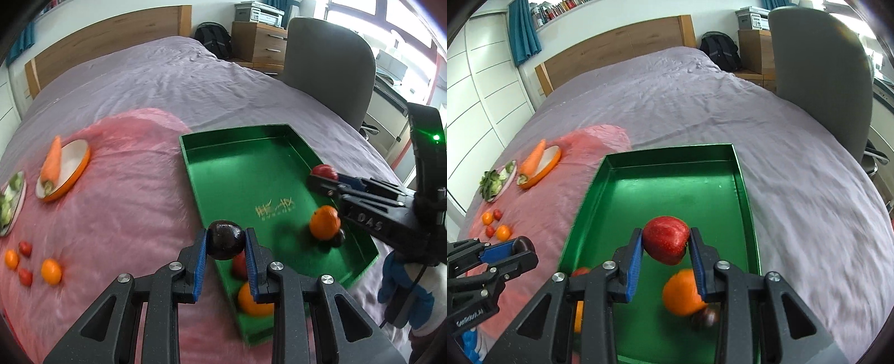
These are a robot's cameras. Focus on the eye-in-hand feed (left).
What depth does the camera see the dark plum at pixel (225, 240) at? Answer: 0.108 m.
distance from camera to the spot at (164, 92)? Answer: 0.455 m.
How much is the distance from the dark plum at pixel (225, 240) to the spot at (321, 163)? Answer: 0.235 m.
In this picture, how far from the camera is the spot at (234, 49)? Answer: 1.273 m.
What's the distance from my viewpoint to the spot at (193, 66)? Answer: 0.670 m.
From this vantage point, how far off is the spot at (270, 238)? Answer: 0.204 m.
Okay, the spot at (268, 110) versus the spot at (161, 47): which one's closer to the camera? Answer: The spot at (268, 110).
